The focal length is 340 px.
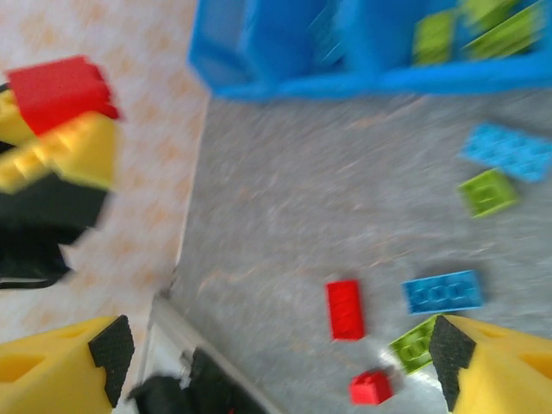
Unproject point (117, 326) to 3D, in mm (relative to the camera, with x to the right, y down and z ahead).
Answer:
(-42, 31, 86)

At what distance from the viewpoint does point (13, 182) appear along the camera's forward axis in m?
0.158

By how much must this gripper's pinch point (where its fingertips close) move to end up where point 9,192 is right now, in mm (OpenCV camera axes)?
(-128, -41, 65)

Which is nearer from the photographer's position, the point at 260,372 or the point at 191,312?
the point at 260,372

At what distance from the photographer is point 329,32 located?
428 millimetres

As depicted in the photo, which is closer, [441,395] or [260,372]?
[441,395]

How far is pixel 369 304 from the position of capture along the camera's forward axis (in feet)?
1.238

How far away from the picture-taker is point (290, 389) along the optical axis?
450mm

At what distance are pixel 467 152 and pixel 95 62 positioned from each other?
0.625 meters

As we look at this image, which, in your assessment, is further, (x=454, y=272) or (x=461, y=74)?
(x=454, y=272)

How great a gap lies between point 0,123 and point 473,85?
0.334 m

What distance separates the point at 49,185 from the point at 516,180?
34.1cm

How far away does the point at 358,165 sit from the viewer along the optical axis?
1.331 ft

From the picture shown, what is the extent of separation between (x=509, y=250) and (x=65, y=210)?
1.093 ft

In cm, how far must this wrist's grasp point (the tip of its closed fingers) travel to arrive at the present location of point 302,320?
37.4

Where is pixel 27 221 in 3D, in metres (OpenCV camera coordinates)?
(-0.134, 0.009, 0.177)

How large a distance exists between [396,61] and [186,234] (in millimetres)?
510

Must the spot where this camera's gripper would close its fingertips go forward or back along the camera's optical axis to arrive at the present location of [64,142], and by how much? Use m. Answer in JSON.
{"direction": "forward", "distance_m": 0.074}

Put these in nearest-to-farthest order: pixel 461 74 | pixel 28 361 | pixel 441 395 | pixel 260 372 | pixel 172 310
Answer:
1. pixel 28 361
2. pixel 461 74
3. pixel 441 395
4. pixel 260 372
5. pixel 172 310

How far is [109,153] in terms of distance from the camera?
18.5 centimetres

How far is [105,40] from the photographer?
23.99 inches

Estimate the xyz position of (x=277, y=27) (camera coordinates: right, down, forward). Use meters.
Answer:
(-0.003, -0.222, 0.420)

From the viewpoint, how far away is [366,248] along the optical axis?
0.387 metres

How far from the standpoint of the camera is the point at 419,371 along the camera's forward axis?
1.084ft

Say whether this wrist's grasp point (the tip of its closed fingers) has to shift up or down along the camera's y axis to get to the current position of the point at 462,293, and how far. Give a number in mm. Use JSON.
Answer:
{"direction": "down", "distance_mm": 43}

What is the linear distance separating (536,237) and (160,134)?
2.165ft

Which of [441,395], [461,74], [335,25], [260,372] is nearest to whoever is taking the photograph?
[461,74]
